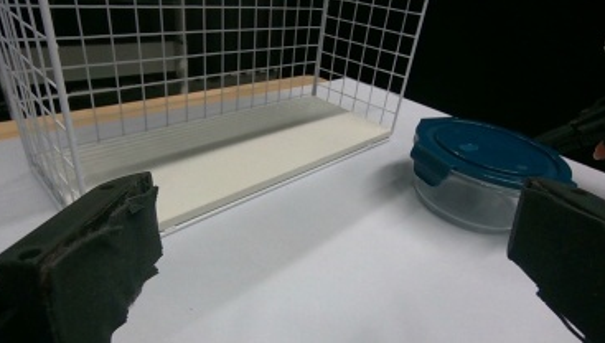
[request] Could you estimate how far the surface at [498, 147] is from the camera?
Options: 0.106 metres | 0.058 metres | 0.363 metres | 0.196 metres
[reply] 0.363 metres
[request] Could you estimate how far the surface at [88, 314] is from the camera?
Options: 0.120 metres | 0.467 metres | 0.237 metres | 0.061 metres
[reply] 0.061 metres
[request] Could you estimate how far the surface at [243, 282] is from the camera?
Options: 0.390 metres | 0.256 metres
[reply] 0.256 metres
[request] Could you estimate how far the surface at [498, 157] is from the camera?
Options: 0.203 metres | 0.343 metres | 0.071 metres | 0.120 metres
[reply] 0.343 metres
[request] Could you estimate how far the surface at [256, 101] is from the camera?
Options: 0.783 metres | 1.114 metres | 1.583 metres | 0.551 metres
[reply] 0.551 metres
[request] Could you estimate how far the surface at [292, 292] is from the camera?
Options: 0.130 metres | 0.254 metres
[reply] 0.254 metres
